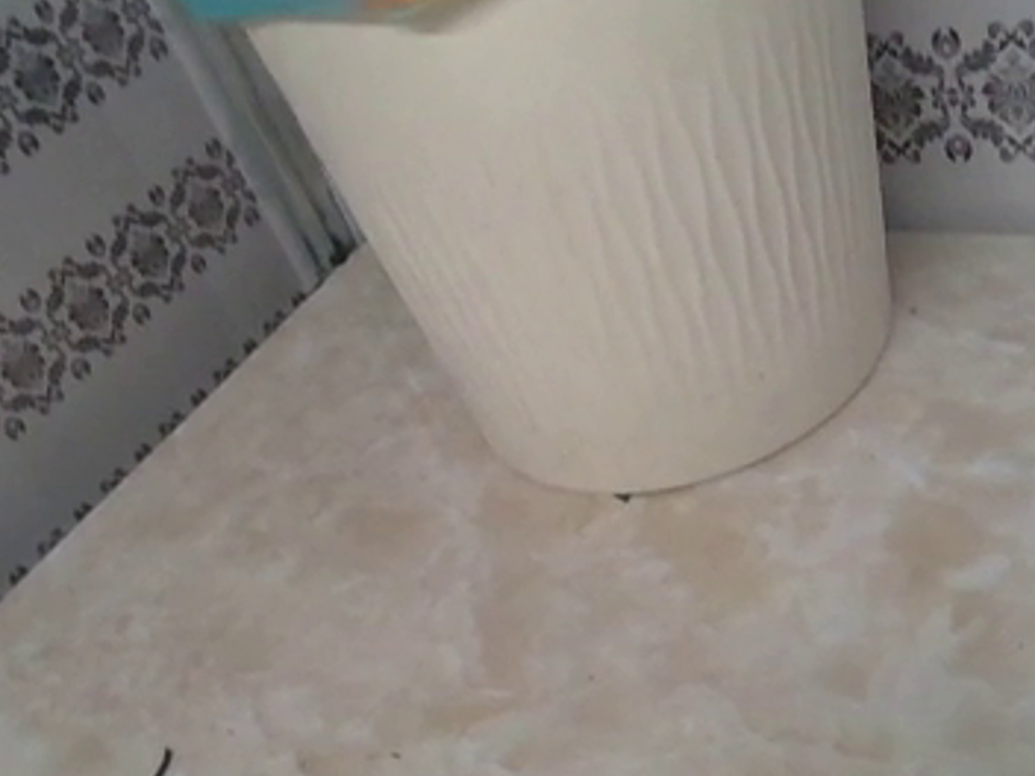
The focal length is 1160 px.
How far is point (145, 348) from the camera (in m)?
0.804
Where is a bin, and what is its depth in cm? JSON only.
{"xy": [610, 174], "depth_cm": 41.9}
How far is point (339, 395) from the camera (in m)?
0.699
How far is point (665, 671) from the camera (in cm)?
45.7
